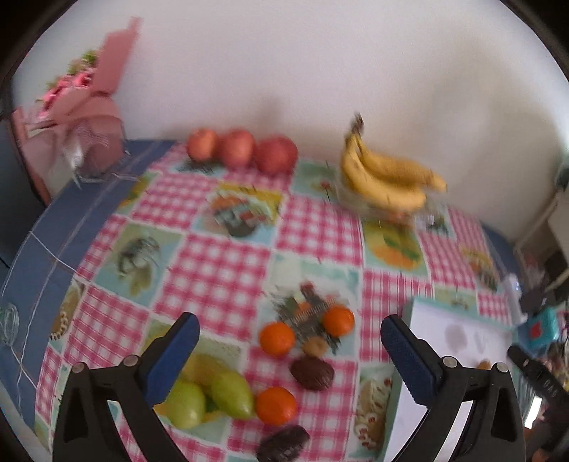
Relative to the camera, is the checked tablecloth at pixel 213,270 nearer than the oranges at pixel 277,338?
=> no
Relative to the camera, is the spot at 446,389 nearer than the spot at 315,387?
=> yes
Relative to the camera, is the spot at 141,135 nearer than the spot at 183,89?
=> no
Relative to the camera, is the spot at 131,210 nearer than the spot at 450,165?
=> yes
Distance from camera to the spot at 311,428: does it exceed 350 mm?
=> no
